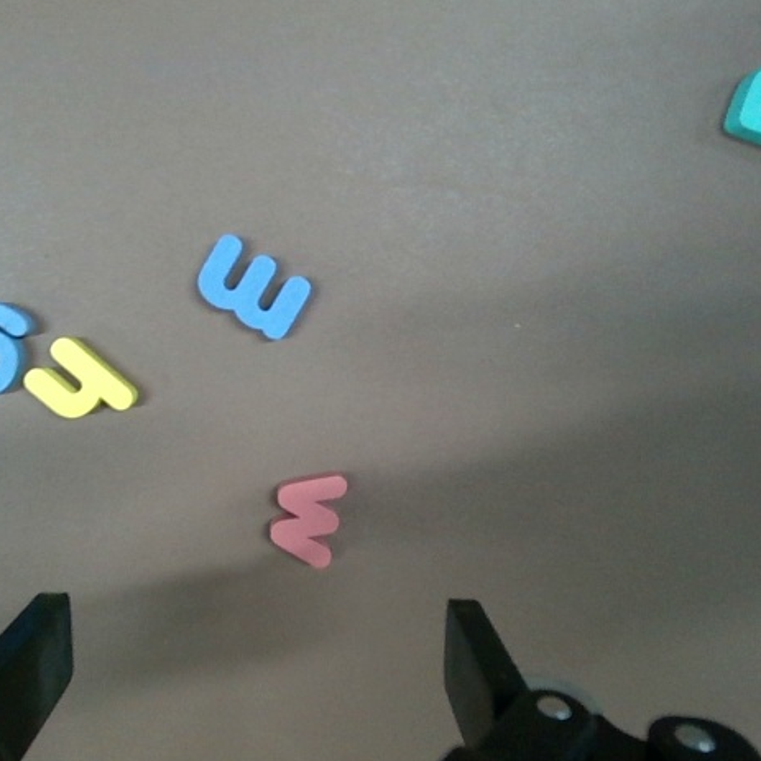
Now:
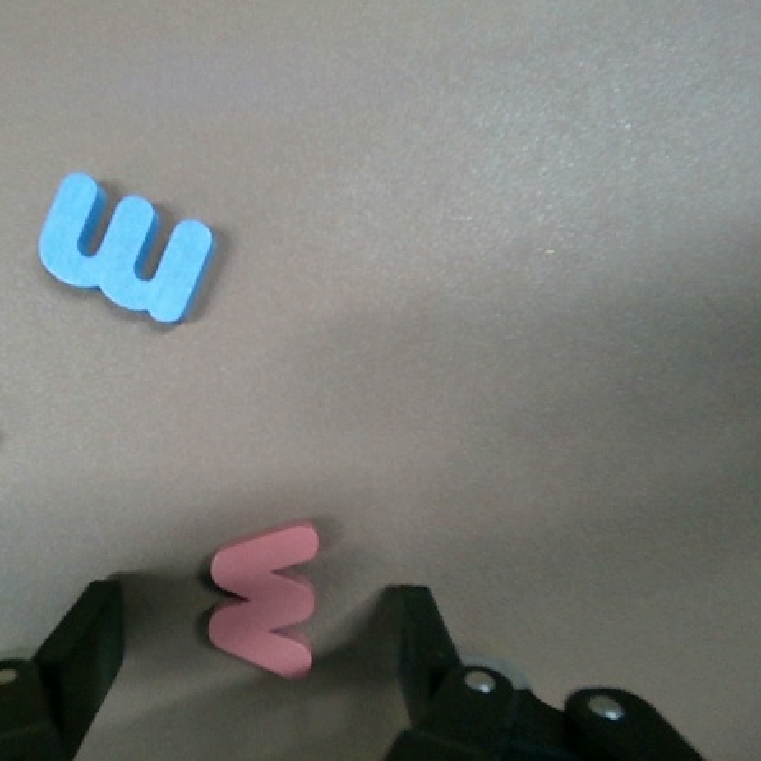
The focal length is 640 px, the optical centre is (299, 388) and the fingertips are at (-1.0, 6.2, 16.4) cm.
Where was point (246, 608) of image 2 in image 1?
[295, 522]
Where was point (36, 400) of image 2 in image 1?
[178, 373]
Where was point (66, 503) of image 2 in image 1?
[189, 440]
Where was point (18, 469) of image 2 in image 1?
[160, 415]
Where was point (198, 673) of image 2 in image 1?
[258, 556]
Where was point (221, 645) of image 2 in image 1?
[276, 542]
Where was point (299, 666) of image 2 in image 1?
[323, 561]
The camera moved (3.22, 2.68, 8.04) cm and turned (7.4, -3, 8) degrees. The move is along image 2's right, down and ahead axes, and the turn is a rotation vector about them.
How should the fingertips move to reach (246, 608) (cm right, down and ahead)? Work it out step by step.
Same point in image 1: (295, 522)
Lens distortion: small
Corrected for the turn = (295, 522) rotated by (-7.4, 3, -8) degrees = (354, 608)
Shift in x = 354 - 246 = 108 px
Pixels from centre = 354 - 299 = 55 px
Depth = (focal length × move right - pixels from centre × move ahead) / shift = (640 × 3.22 - 55 × 8.04) / 108 = (2060.8 - 442.2) / 108 = 1618.6 / 108 = 15.0 cm
Right of the camera = (x - centre x) × depth / focal length = (246 - 299) × 15.0 / 640 = -1.2 cm
Down from the camera = (y - centre y) × depth / focal length = (608 - 388) × 15.0 / 640 = 5.2 cm
Offset = (right, down, depth) - fingertips = (-1.2, 5.2, 15.0) - (-1.0, 6.2, 16.4) = (-0.2, -1.0, -1.4) cm
Between the fingers? maybe
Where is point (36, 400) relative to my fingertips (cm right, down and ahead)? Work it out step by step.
Same point in image 1: (178, 373)
Lens distortion: small
Corrected for the turn = (178, 373) rotated by (-7.4, 3, -8) degrees = (216, 470)
Shift in x = 216 - 36 = 180 px
Pixels from centre = 216 - 299 = -83 px
Depth = (focal length × move right - pixels from centre × move ahead) / shift = (640 × 3.22 - (-83) × 8.04) / 180 = (2060.8 - (-667.32)) / 180 = 2728.12 / 180 = 15.2 cm
Right of the camera = (x - centre x) × depth / focal length = (36 - 299) × 15.2 / 640 = -6.2 cm
Down from the camera = (y - centre y) × depth / focal length = (400 - 388) × 15.2 / 640 = 0.3 cm
Offset = (right, down, depth) - fingertips = (-6.2, 0.3, 15.2) - (-1.0, 6.2, 16.4) = (-5.2, -5.9, -1.2) cm
Between the fingers? no
